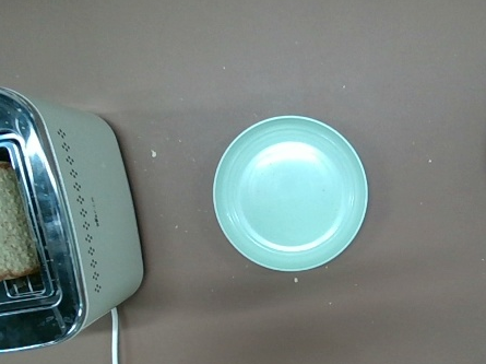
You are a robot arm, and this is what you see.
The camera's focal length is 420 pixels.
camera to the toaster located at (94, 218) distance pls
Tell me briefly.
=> Estimated at 447 mm.
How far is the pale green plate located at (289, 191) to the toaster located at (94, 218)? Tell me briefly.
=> My estimate is 239 mm.
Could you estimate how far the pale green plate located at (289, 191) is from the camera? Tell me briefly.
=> 561 mm.
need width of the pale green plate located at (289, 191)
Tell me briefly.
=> 199 mm
